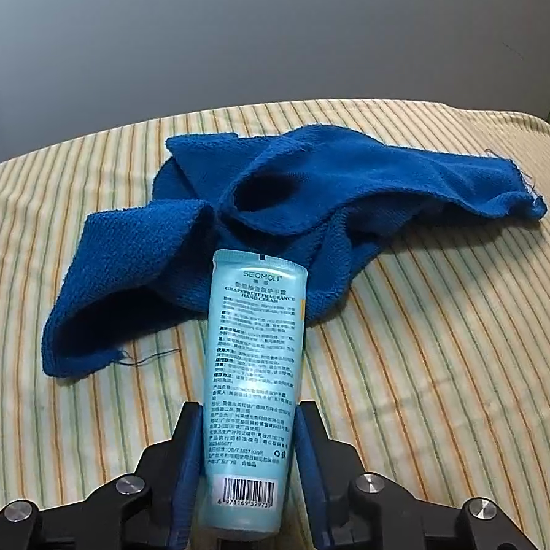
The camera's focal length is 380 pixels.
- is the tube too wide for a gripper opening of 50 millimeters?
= no
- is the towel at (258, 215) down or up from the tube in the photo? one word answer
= up
